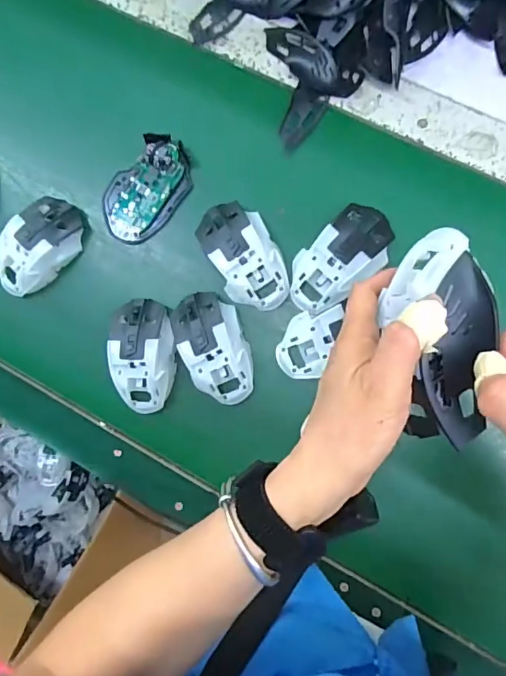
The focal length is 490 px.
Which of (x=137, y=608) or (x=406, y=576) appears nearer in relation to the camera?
(x=137, y=608)

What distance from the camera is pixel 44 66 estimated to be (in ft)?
1.757

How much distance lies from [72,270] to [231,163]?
21.0 centimetres

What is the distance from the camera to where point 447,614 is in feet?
1.681

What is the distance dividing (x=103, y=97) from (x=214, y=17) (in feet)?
0.467

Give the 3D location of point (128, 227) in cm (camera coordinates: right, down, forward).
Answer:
(-13.3, -11.8, 51.9)

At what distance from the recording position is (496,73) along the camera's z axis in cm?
46.8

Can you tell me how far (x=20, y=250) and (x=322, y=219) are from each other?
314mm

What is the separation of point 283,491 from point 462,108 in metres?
0.417

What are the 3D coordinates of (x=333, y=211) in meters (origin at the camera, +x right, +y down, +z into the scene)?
(0.082, -0.128, 0.491)

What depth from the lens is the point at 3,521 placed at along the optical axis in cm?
104.1

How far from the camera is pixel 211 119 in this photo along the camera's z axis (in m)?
0.504

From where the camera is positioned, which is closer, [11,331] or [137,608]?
[137,608]

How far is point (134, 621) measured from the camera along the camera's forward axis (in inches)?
9.84

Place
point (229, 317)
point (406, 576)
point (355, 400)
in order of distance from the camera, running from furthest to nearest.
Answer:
point (406, 576)
point (229, 317)
point (355, 400)

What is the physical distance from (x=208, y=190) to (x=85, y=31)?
223 millimetres

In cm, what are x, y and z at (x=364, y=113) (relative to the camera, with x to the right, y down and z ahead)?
(11.1, -22.4, 48.6)

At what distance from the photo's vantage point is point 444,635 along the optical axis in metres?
0.470

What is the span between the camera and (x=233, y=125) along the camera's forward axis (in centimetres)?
50.0

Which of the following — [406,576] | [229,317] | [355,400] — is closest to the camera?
[355,400]

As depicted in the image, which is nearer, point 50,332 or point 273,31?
point 273,31

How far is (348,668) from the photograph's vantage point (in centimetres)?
33.8

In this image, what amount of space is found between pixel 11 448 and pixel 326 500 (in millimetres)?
952
